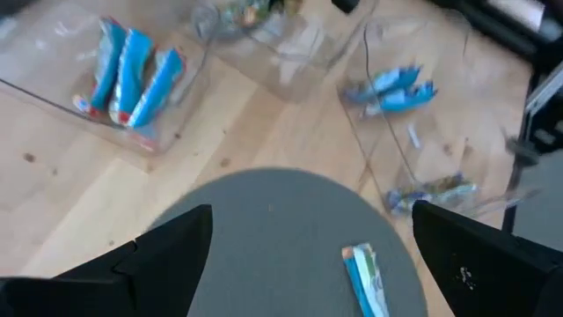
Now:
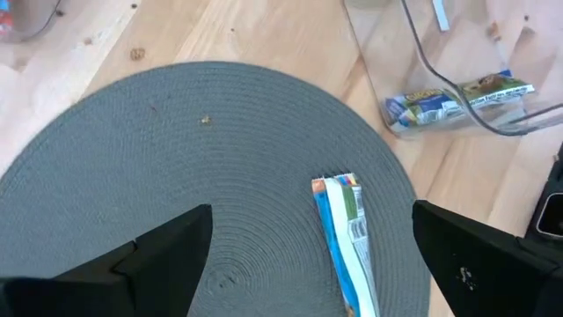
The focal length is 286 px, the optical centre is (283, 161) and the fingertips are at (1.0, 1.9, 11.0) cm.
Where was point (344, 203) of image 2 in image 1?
[366, 265]
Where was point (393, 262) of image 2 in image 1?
[403, 311]
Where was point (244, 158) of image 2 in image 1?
[296, 233]
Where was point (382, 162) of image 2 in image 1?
[388, 236]
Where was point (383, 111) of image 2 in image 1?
[386, 201]
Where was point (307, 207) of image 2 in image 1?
[340, 271]
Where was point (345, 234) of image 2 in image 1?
[369, 288]
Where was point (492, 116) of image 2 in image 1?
[454, 204]
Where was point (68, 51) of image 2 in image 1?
[182, 161]
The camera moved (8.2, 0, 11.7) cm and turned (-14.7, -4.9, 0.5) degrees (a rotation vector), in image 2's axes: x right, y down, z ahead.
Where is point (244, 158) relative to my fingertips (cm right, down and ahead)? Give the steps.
Match in image 1: (296, 233)
Lens distortion: small
Corrected for the turn = (296, 233) rotated by (14.7, 4.9, -0.5) degrees = (320, 158)
Parallax in x = 320 - 244 = 76 px
Pixels from centre = 320 - 283 = 37 px
Depth = (focal length · move right - pixels from centre · move ahead) / parallax = (286 · 8.2 - 37 · 11.7) / 76 = (2345.2 - 432.9) / 76 = 1912.3 / 76 = 25.2 cm
Right of the camera = (x - centre x) · depth / focal length = (244 - 283) · 25.2 / 286 = -3.4 cm
Down from the camera = (y - centre y) · depth / focal length = (158 - 161) · 25.2 / 286 = -0.3 cm
From the fingertips = (right, down, depth) - fingertips = (-3.4, -0.3, 25.2) - (1.0, 1.9, 11.0) = (-4.4, -2.2, 14.2) cm
Is that point where the fingertips would close? no
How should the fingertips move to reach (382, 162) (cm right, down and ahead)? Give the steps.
Match in image 1: (388, 236)
Lens distortion: small
Corrected for the turn = (388, 236) rotated by (14.7, 4.9, -0.5) degrees = (413, 161)
Parallax in x = 413 - 382 = 31 px
Pixels from centre = 413 - 283 = 130 px
Depth = (focal length · move right - pixels from centre · move ahead) / parallax = (286 · 8.2 - 130 · 11.7) / 31 = (2345.2 - 1521) / 31 = 824.2 / 31 = 26.6 cm
Right of the camera = (x - centre x) · depth / focal length = (382 - 283) · 26.6 / 286 = 9.2 cm
Down from the camera = (y - centre y) · depth / focal length = (162 - 161) · 26.6 / 286 = 0.1 cm
From the fingertips = (right, down, depth) - fingertips = (9.2, 0.1, 26.6) - (1.0, 1.9, 11.0) = (8.2, -1.8, 15.6) cm
Is that point where the fingertips would close? no
